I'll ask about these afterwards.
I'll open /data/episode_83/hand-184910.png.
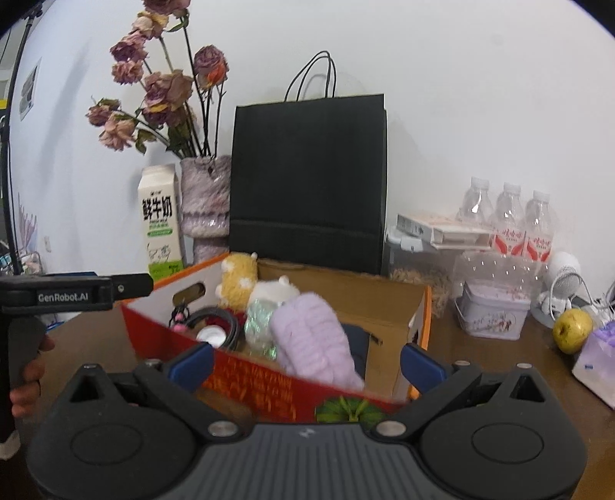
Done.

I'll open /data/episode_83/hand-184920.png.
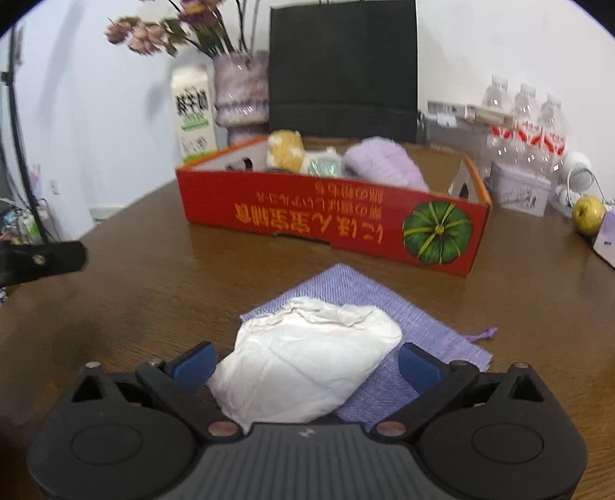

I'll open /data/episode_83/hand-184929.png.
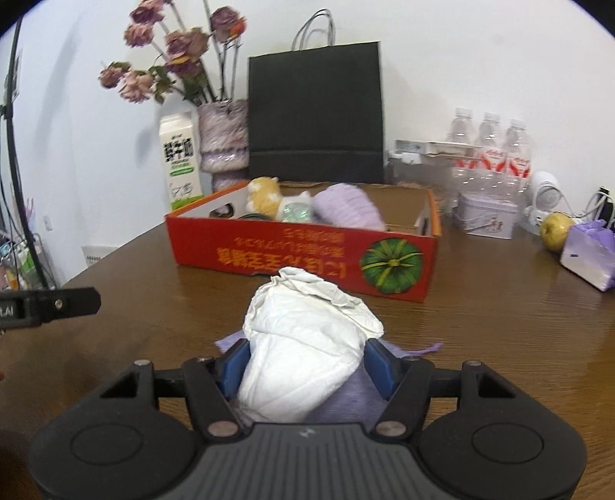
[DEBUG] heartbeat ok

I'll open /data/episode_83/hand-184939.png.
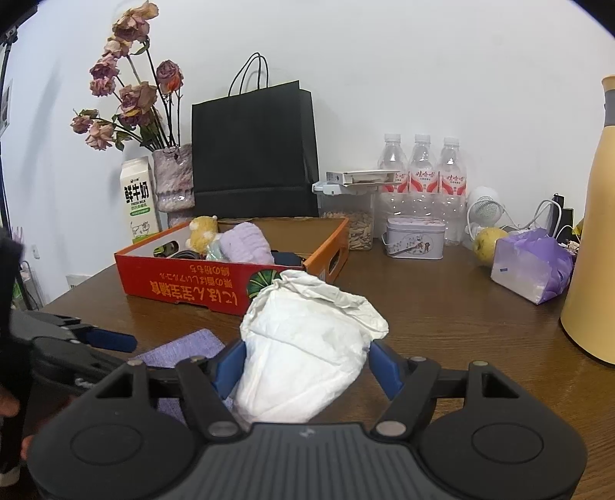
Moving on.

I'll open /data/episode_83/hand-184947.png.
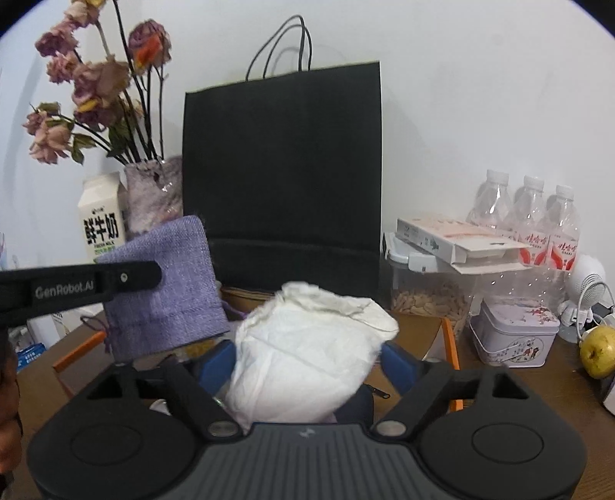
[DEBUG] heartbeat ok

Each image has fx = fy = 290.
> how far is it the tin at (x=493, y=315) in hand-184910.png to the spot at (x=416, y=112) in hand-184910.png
About 0.349 m, straight-line.
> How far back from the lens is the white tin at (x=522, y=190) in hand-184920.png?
Around 0.339 m.
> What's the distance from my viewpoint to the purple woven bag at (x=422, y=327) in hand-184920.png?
About 0.172 m.
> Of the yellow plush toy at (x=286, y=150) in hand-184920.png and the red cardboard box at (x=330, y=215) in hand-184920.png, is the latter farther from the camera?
Nope.
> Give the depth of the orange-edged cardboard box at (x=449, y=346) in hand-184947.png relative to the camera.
Close to 0.219 m.
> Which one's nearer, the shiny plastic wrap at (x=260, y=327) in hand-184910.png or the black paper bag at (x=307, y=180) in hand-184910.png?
Looks like the shiny plastic wrap.
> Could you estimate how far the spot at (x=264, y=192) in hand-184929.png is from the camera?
Roughly 0.438 m from the viewpoint.
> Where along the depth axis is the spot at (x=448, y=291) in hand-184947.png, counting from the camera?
I'd say 0.295 m.
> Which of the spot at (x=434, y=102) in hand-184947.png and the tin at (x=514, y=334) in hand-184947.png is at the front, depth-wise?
Pretty sure it's the tin at (x=514, y=334) in hand-184947.png.
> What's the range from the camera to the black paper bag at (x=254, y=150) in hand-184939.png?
It's about 0.490 m away.
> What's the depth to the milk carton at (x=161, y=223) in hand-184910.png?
The milk carton at (x=161, y=223) in hand-184910.png sits about 0.467 m away.
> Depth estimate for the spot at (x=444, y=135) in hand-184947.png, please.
0.321 m or so.
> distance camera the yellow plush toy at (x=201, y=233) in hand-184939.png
Looks like 0.484 m.
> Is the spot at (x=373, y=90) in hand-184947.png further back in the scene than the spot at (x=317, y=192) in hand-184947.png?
Nope.
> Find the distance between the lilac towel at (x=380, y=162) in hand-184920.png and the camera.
I'd say 0.232 m.
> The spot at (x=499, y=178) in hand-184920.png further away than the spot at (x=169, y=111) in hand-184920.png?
Nope.
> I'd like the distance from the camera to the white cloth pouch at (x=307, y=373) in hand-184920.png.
The depth is 0.114 m.
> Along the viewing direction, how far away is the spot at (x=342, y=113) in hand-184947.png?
I'd estimate 0.245 m.
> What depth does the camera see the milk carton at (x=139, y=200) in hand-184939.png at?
Roughly 0.544 m.
